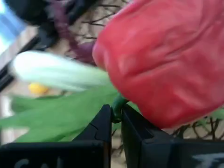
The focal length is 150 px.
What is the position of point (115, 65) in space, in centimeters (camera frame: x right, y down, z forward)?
(0.2, -0.9, 7.4)

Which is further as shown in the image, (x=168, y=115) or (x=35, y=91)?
(x=35, y=91)

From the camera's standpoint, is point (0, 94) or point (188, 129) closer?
point (188, 129)

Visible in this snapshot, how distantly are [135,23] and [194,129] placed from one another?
24.7 centimetres

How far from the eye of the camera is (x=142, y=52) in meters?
0.071

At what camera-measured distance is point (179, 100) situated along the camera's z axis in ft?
0.242

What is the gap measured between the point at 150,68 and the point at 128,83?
1.2 cm

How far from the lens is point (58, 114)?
20.5cm

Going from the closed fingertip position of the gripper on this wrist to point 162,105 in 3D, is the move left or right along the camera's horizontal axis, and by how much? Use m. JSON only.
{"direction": "right", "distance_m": 0.023}

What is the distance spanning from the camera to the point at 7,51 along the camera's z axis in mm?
631

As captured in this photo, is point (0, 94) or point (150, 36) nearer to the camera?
point (150, 36)

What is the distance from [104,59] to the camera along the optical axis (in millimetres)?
79

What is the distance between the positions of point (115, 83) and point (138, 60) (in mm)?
16

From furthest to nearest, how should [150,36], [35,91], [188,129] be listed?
[35,91]
[188,129]
[150,36]

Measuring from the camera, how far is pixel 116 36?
74mm

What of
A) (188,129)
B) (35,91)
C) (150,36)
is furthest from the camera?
(35,91)

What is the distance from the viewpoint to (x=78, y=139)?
6.1cm

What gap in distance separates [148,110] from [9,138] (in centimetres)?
56.6

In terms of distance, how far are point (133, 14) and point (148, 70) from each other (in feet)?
0.092

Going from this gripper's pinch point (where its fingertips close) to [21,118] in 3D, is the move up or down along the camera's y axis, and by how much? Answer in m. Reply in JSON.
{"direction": "down", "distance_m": 0.028}

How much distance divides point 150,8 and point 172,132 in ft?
0.766

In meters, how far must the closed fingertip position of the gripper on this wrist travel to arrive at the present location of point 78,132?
0.111

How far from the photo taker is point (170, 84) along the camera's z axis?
0.073 m

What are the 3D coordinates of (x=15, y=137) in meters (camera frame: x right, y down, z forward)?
(-0.315, 0.174, 0.463)

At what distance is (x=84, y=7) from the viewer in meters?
0.461

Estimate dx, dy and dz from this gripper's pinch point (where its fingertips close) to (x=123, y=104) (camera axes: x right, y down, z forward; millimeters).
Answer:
(6, -6, -8)

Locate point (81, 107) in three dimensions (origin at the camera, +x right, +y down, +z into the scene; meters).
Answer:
(-0.043, 0.031, 0.203)
